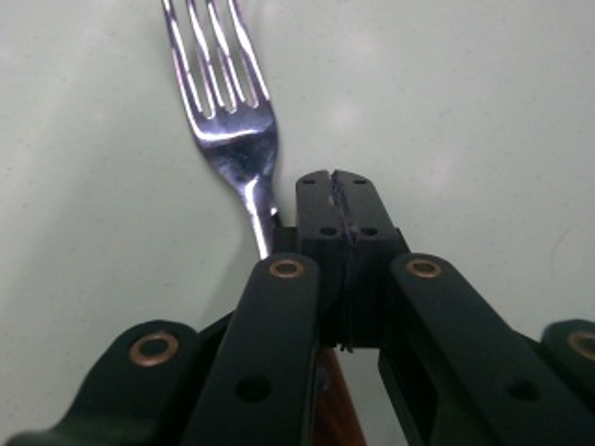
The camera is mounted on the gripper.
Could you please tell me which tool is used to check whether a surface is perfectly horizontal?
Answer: A spirit level
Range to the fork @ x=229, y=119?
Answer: Roughly 4.6 inches.
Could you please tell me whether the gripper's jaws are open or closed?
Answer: Closed
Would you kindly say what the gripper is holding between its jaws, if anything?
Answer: Nothing, as far as I can see
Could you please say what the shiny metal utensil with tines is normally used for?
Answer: Eating food
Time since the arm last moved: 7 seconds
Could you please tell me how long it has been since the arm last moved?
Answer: 7 seconds
